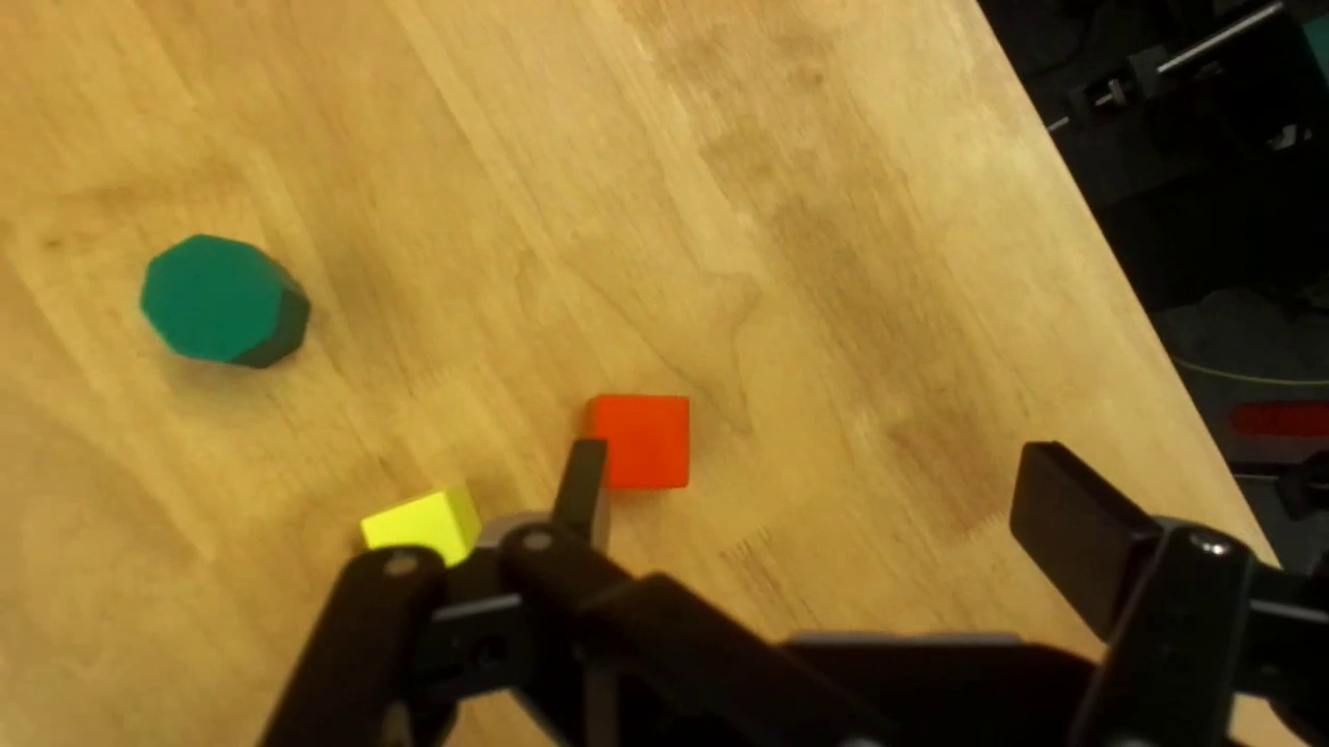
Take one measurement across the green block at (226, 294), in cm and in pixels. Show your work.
True size: about 3.7 cm
Edges: (213, 361), (237, 240)
Size in the image = sqrt((237 - 213)^2 + (361 - 240)^2) = 123 px
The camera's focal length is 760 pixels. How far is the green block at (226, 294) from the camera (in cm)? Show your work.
Depth = focal length * true size / size in the image = 760 * 3.7 / 123 = 22.9 cm
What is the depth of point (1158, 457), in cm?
33.9
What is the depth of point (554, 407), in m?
0.29
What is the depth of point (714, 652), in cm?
8.5
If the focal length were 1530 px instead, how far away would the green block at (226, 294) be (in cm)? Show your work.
Depth = focal length * true size / size in the image = 1530 * 3.7 / 123 = 46.0 cm
